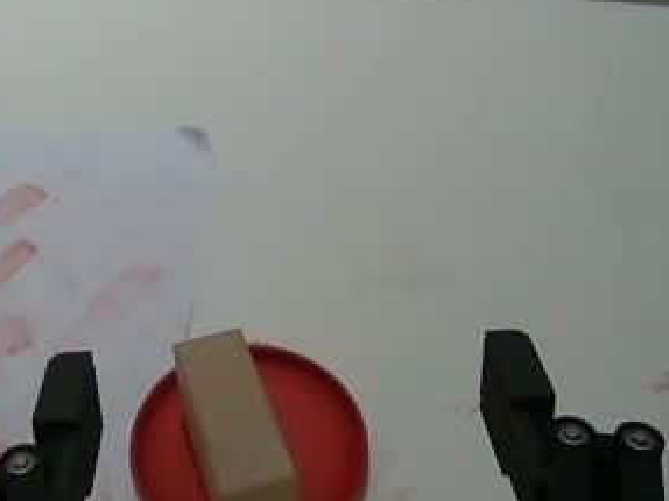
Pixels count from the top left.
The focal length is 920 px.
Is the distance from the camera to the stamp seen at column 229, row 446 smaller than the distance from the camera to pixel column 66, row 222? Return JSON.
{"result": true}
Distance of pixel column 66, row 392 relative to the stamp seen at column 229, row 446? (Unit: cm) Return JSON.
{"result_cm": 5.7}
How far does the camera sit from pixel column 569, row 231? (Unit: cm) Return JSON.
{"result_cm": 33.3}
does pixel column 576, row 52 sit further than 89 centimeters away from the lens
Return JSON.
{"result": false}
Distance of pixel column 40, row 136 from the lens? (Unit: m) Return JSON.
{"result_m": 0.336}
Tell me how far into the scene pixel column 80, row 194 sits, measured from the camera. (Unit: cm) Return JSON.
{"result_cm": 31.8}
